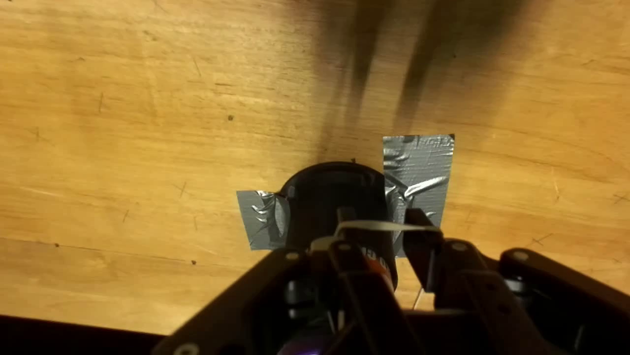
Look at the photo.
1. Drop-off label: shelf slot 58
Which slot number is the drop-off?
The drop-off is shelf slot 58.
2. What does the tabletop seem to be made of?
The tabletop seems to be made of wood.
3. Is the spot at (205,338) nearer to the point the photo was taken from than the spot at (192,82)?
yep
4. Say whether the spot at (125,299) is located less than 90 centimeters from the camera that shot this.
yep
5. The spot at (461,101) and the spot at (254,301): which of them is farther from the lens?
the spot at (461,101)
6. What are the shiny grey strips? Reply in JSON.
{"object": "pieces of tape"}
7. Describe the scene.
A camera looks down at a light brown wooden surface with small scratches and dark spots. A black, rounded object sits on it with grey tape on either side, and dark gripper parts reach in from the bottom. Blurry shadows fall across the upper part of the surface.
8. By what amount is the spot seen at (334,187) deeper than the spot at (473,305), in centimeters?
roughly 17 centimeters
